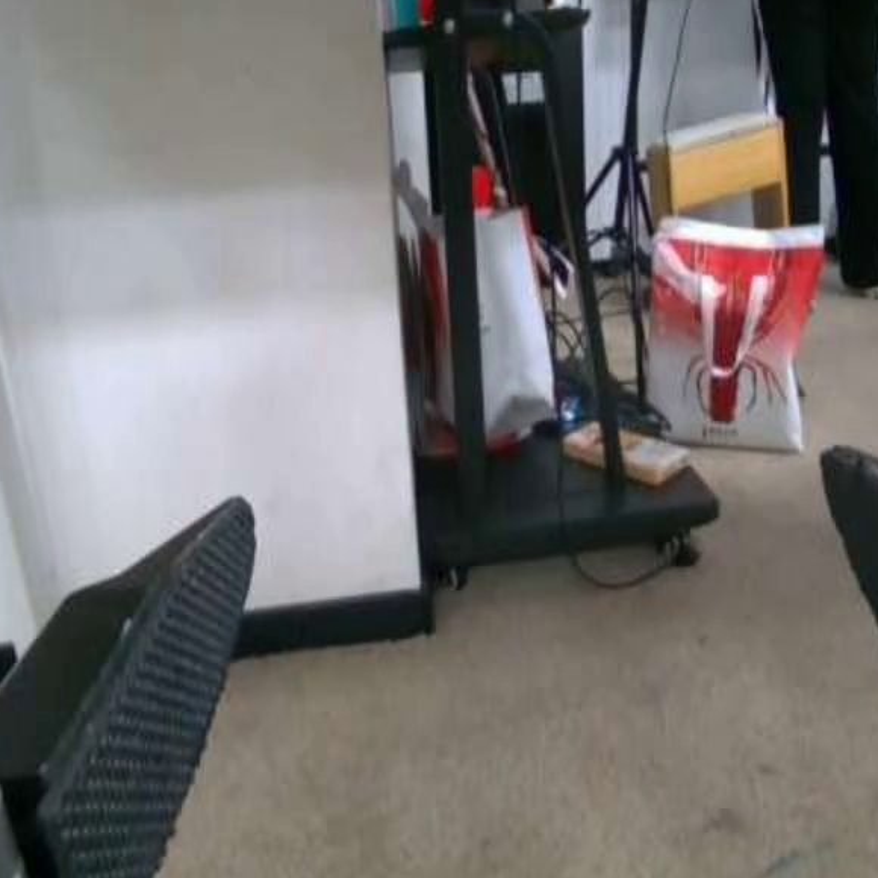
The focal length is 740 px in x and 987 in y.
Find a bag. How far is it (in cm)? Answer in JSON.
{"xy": [731, 298], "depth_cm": 129.9}
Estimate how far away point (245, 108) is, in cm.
78.4
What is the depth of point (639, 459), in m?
1.091
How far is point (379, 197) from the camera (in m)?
0.820
